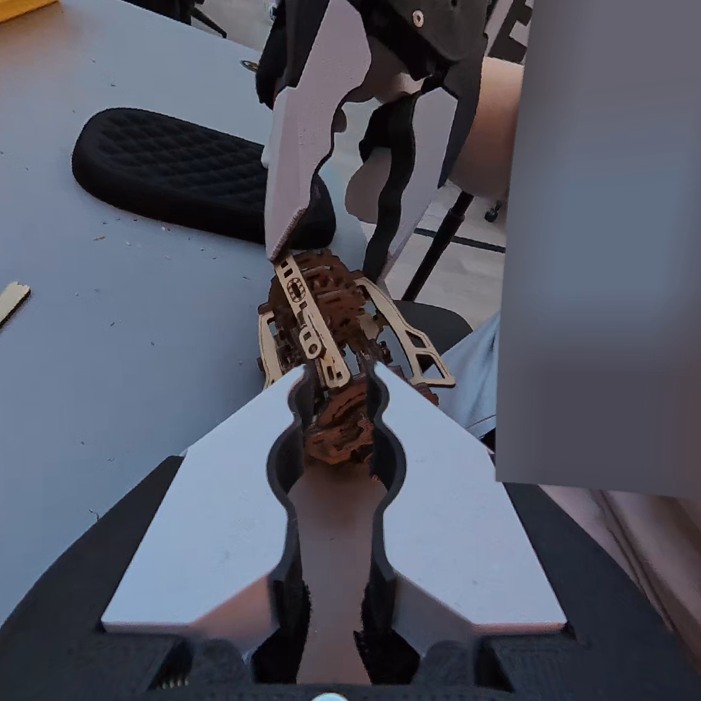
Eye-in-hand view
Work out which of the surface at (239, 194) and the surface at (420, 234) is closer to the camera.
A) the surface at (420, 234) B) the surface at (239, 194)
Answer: B
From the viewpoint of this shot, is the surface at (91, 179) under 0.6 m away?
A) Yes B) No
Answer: A
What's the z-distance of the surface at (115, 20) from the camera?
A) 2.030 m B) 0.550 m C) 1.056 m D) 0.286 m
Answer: B
